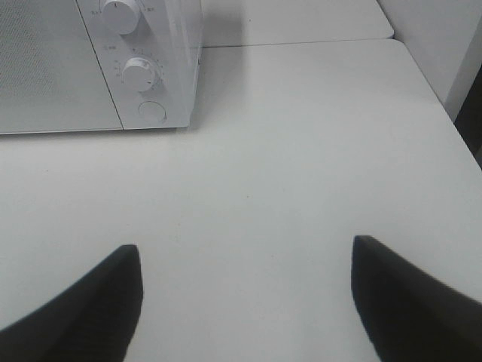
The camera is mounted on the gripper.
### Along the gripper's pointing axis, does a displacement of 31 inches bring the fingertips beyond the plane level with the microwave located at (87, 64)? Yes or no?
Yes

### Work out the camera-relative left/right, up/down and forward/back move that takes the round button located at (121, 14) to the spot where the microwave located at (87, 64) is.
Left 2.3 inches, down 1.4 inches and forward 2.2 inches

